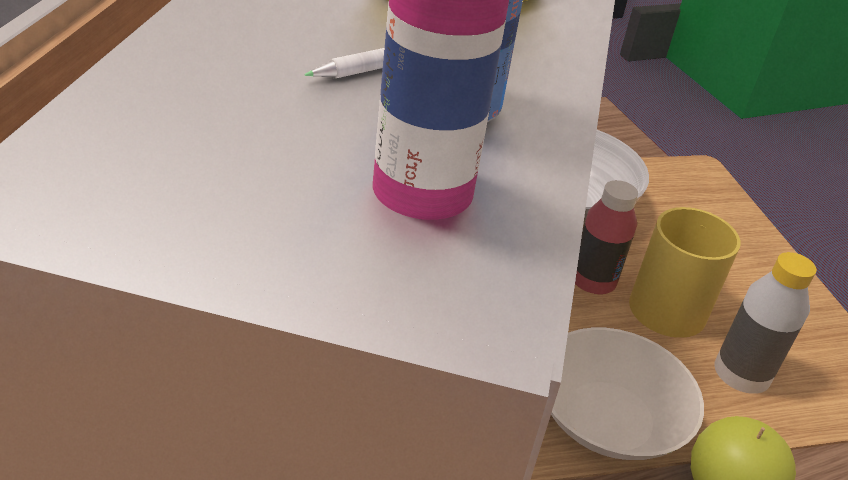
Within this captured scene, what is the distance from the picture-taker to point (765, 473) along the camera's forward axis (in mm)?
602

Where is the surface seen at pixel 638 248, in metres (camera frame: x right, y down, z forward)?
(0.219, 0.009, 0.880)

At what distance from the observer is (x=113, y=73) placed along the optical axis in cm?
40.8

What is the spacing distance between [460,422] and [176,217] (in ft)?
0.438

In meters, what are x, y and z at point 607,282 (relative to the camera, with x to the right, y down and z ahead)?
(0.172, 0.040, 0.809)

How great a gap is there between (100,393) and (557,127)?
236 mm

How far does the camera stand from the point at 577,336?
28.29 inches

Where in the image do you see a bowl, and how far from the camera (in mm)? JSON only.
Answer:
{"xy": [626, 395], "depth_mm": 715}

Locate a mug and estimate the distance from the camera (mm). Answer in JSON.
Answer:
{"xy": [681, 276], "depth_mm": 741}

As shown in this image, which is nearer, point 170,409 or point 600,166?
point 170,409

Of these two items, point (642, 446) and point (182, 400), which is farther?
point (642, 446)

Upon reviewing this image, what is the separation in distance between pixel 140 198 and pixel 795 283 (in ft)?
1.723

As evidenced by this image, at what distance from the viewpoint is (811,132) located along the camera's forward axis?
3049 millimetres

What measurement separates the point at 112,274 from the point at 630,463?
481 millimetres

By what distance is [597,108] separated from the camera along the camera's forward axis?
0.434m

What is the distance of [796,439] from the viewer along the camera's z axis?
0.704 metres

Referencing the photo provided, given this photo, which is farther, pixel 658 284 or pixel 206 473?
pixel 658 284

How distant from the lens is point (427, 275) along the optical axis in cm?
32.1

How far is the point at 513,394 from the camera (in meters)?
0.283
